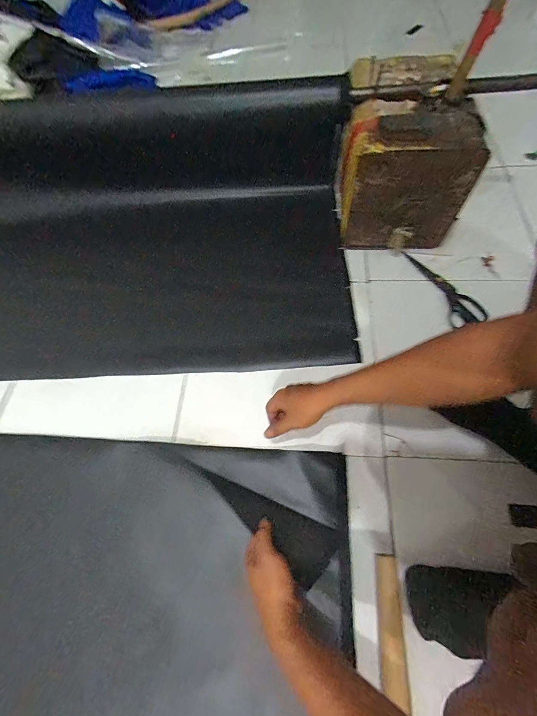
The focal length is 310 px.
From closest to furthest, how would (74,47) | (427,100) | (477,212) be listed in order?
(427,100)
(477,212)
(74,47)

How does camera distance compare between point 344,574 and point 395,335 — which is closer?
point 344,574

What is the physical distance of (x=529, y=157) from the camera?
83.8 cm

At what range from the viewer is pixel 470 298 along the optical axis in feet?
2.17

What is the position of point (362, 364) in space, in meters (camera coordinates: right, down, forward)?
(0.194, 0.014, 0.627)

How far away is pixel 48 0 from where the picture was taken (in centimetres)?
114.7

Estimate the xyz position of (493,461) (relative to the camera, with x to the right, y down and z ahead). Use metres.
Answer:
(0.386, 0.178, 0.524)

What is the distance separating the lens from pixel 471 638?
42.6 cm

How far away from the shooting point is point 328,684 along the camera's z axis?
300 millimetres

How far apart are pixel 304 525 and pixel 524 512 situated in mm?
291

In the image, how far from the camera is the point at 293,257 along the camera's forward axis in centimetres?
70.7

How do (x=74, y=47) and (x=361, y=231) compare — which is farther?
(x=74, y=47)

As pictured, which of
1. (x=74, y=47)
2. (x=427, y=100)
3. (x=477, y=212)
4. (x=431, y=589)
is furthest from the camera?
(x=74, y=47)

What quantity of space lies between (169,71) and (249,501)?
68.48 inches

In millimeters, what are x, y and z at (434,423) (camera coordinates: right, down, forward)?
(303, 121, 559)

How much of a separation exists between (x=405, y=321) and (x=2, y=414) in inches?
34.88

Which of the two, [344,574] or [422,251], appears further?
[422,251]

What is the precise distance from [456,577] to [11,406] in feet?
2.90

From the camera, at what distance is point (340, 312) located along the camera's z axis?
2.219 ft

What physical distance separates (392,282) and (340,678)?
670 millimetres

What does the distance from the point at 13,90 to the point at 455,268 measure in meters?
1.50

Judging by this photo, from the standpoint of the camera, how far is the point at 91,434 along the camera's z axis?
60.6cm

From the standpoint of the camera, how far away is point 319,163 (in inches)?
30.17
